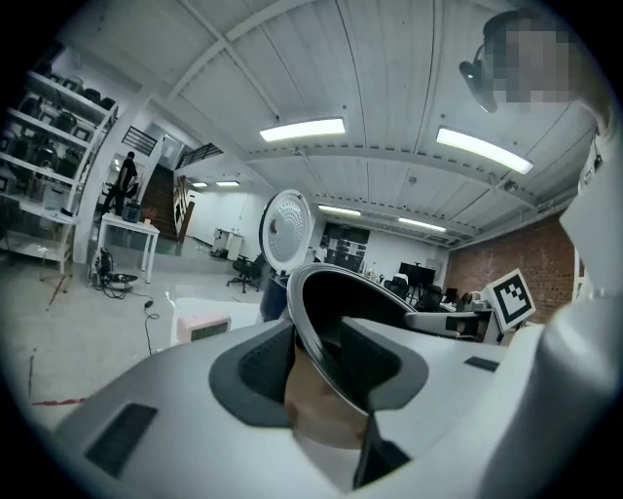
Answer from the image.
Guess how far the surface at (233, 243) is from the lens.
Answer: It's 3.77 m away.
What distance is the surface at (332, 181) from the camera at?
Answer: Depth: 3.30 m.
Who's farther from the camera here, the surface at (396, 252) or the surface at (355, 130)?
Answer: The surface at (396, 252) is more distant.
Judging from the image, how far is the surface at (332, 181) from the surface at (396, 223)?
Answer: That's roughly 2.35 m.
Guess how far the surface at (396, 223) is from the lens.
Answer: The camera is 4.07 m from the surface at (396, 223).
For this image, determine the depth of the surface at (423, 267).
Answer: It's about 4.13 m away.
How far away does the surface at (386, 212) sit from the point where this was shot?
Answer: Depth: 3.60 m.
